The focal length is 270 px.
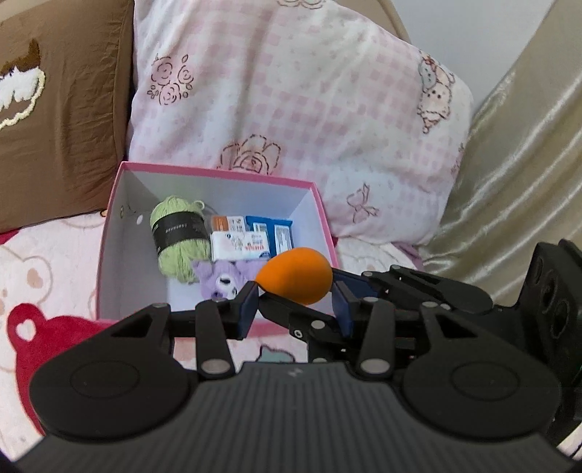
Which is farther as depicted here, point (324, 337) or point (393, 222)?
point (393, 222)

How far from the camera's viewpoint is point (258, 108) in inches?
13.87

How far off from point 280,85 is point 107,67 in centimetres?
24.7

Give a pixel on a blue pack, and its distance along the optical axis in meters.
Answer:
[280, 233], 0.441 meters

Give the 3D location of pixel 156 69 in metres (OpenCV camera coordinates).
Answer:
(-0.178, -0.202, 0.278)

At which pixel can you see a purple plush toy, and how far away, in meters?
(222, 278), 0.330 meters

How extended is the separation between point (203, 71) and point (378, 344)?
0.347 meters

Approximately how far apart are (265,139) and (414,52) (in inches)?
11.74

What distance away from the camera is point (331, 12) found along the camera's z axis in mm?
291

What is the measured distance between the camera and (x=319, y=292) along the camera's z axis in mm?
165

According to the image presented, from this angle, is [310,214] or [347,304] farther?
[310,214]

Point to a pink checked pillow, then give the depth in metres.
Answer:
(291, 91), 0.347 metres

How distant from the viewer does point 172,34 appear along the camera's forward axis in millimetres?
250

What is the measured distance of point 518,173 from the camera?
584 millimetres

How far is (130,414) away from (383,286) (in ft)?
0.576

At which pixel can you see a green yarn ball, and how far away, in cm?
(178,237), 31.8 cm

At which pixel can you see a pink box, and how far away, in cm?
(218,175), 35.8 cm

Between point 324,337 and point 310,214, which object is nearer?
point 324,337

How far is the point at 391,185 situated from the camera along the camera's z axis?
47.3 cm

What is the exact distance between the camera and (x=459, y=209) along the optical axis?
76.5cm

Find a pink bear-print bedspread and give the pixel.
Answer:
[44, 262]

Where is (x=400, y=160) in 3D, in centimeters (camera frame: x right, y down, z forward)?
(19.0, -11.5, 44.9)

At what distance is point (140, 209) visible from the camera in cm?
37.9
